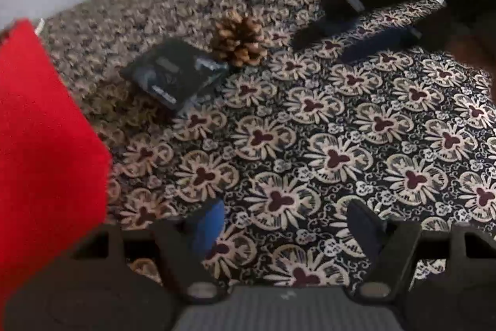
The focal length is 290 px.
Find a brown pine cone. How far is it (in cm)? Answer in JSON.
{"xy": [239, 40], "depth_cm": 22.5}
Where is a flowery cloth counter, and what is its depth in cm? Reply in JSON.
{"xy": [320, 123], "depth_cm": 20.7}
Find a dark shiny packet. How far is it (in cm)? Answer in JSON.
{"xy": [174, 76], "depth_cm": 21.4}
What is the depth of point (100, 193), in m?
0.163
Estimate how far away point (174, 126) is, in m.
0.209
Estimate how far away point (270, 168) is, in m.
0.185
